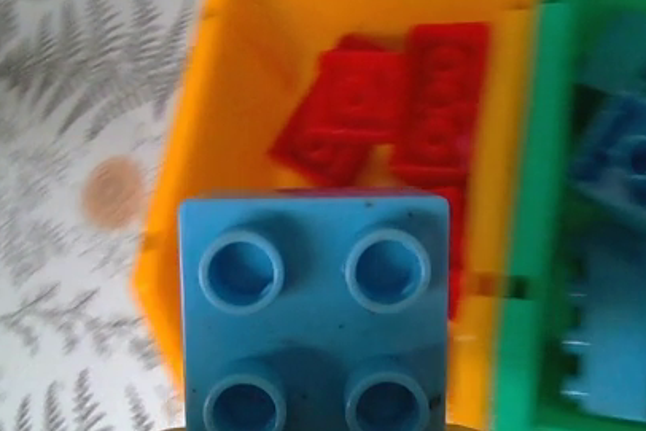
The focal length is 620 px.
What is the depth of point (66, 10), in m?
0.378
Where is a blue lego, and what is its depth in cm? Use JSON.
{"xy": [312, 295], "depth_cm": 7.2}
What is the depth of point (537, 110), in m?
0.177
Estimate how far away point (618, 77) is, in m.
0.214
